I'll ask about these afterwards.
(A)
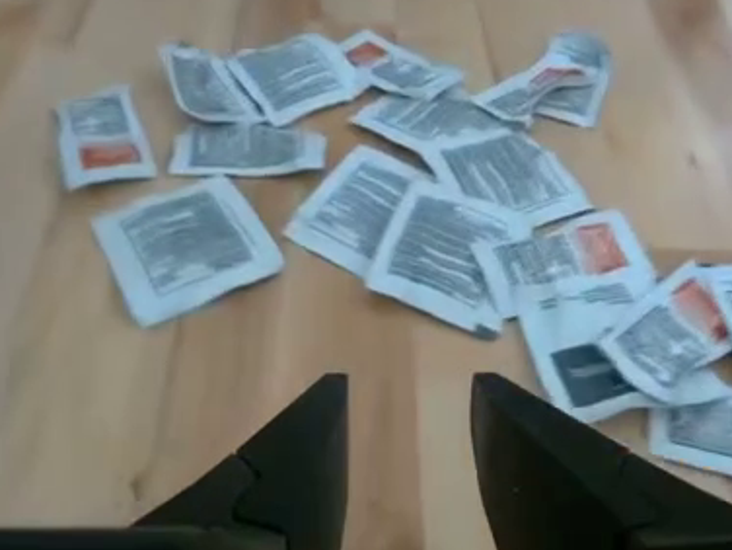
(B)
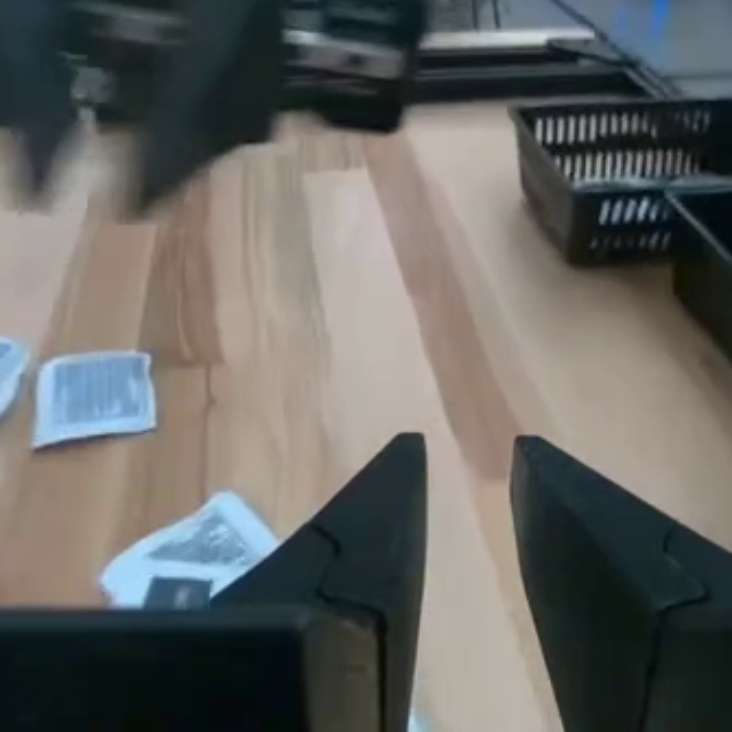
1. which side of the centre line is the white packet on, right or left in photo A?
left
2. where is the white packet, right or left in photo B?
left
